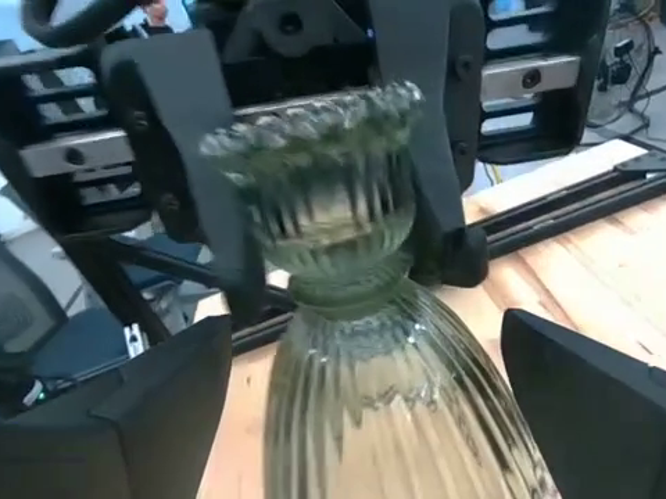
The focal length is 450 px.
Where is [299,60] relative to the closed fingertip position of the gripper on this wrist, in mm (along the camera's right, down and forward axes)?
(-20, -76, 27)

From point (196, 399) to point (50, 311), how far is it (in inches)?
74.29

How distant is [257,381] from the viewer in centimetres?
57.3

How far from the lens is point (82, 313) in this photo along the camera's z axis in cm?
167.7

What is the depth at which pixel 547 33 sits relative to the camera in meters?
0.15

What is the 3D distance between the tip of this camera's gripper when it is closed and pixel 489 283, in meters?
0.50

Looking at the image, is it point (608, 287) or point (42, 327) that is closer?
point (608, 287)

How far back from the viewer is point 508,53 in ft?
0.48

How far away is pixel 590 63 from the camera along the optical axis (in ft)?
0.46

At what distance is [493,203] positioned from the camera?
2.311 ft

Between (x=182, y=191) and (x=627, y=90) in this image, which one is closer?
(x=182, y=191)

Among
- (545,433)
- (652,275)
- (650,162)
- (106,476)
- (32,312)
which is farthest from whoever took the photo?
(32,312)

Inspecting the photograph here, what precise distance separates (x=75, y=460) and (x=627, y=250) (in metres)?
0.61

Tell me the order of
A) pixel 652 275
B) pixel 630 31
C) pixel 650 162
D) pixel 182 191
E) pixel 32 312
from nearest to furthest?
1. pixel 182 191
2. pixel 652 275
3. pixel 650 162
4. pixel 32 312
5. pixel 630 31

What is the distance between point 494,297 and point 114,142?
49.5 centimetres

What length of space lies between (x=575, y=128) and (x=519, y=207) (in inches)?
21.00

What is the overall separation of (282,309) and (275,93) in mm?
512

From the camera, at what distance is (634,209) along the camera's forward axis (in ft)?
1.92

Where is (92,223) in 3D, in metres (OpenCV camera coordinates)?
(-0.082, -0.009, 0.151)

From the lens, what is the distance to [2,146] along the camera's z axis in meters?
0.13

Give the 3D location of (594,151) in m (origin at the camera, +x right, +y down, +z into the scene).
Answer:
(0.422, -0.158, 0.728)

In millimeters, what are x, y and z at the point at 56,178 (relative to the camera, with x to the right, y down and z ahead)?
(-90, -23, 145)

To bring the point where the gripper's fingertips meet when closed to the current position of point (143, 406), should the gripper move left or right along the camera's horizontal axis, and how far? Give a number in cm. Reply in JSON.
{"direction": "left", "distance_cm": 3.7}

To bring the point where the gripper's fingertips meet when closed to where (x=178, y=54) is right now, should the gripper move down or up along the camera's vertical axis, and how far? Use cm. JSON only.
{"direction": "up", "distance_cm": 6.7}

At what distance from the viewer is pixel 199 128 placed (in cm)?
10.8

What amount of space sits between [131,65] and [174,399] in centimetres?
8.4

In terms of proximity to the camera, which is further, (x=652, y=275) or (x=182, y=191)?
(x=652, y=275)
